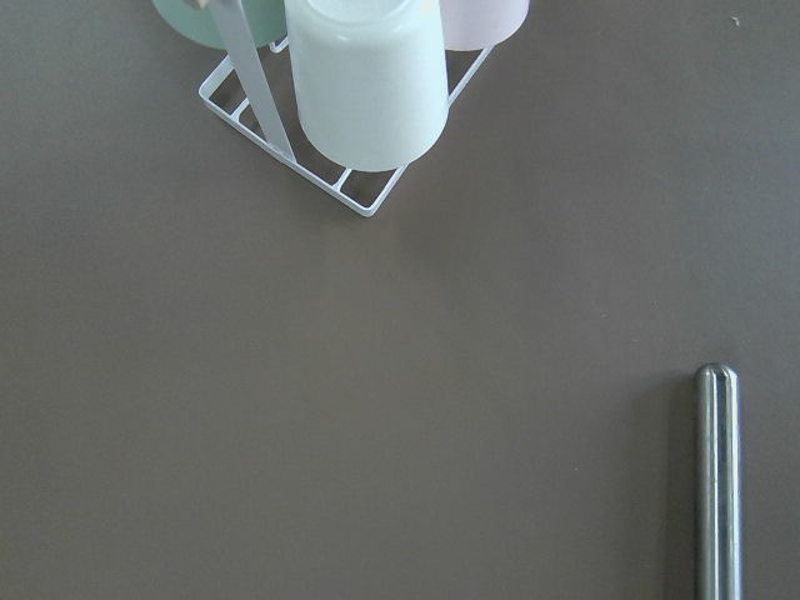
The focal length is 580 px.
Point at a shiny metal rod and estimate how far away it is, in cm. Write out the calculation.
Pixel: (718, 381)
Edge pixels: (698, 482), (739, 481)
Apparent span = √((739 - 698)² + (482 - 481)²) = 41 px
True span ≈ 2.2 cm
Depth = focal length × true span / apparent span = 580 × 2.2 / 41 = 31.1 cm
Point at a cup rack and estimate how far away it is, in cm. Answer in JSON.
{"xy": [243, 61], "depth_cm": 26.0}
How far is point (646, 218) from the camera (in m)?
0.37
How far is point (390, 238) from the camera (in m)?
0.37
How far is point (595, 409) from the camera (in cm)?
35.5
